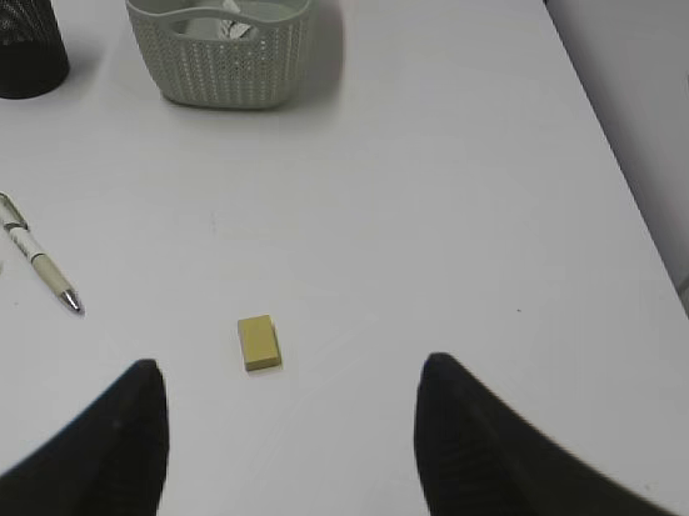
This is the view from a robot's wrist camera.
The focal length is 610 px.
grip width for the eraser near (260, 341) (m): 0.023
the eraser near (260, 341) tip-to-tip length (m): 0.034
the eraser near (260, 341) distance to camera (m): 0.377
